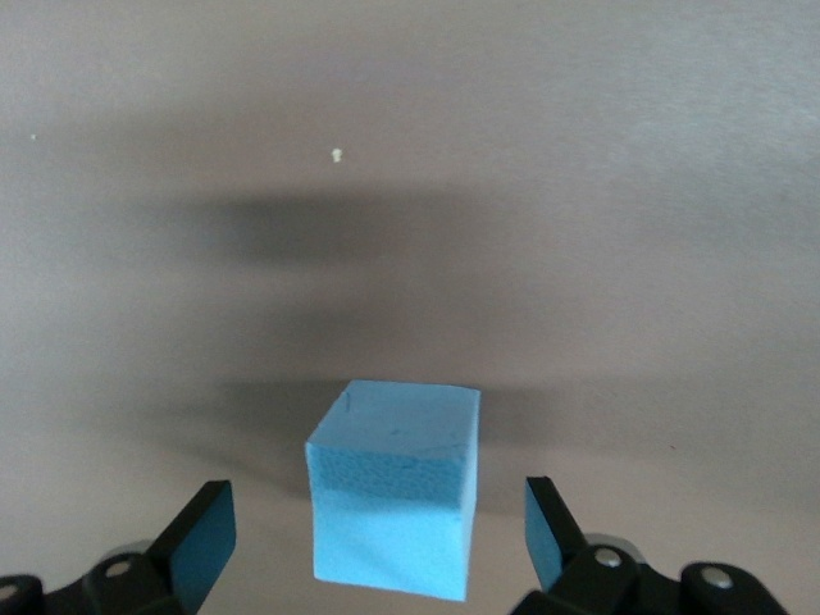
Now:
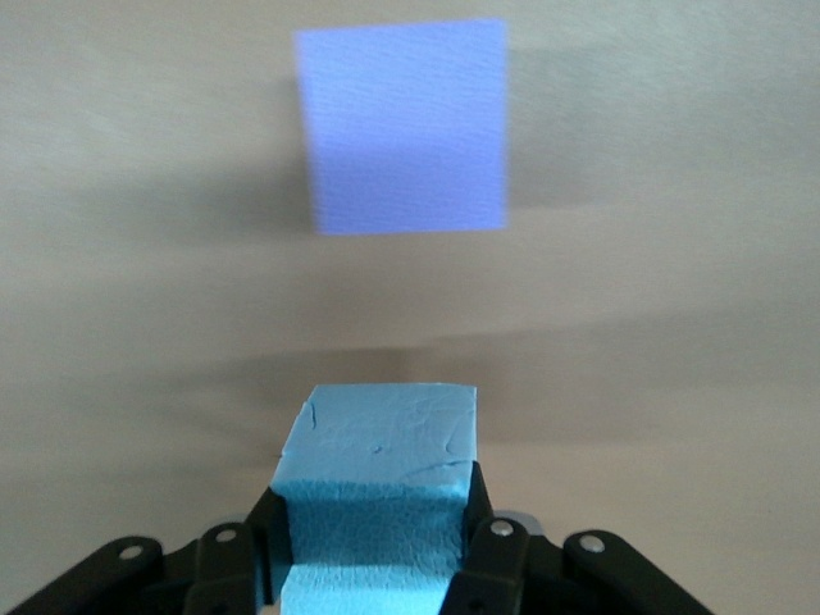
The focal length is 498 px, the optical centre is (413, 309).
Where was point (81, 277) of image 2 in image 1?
[764, 335]
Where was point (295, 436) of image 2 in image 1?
moved
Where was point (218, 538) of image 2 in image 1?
on the gripper
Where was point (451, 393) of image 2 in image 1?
moved
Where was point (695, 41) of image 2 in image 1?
out of view
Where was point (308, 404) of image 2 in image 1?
moved
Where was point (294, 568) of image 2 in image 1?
moved
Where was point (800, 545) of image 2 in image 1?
out of view
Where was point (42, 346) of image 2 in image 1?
[664, 410]
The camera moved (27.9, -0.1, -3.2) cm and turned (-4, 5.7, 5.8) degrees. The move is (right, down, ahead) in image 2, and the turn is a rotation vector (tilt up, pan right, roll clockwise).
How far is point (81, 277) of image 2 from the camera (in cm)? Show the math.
In image 1: (764, 335)
Lens distortion: small
Without the rotation = (764, 335) rotated by (4, -5.7, -5.8) degrees = (694, 269)
Shift in x = 694 - 81 = 613 px
Pixels from centre = 694 - 413 = 281 px
Depth = (focal length * move right - pixels from centre * move ahead) / shift = (498 * 27.9 - 281 * (-3.2)) / 613 = (13894.2 - (-899.2)) / 613 = 14793.4 / 613 = 24.1 cm
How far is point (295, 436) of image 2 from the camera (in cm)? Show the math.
In image 1: it moved, so can't triangulate
Depth by eye ~ 15.5 cm
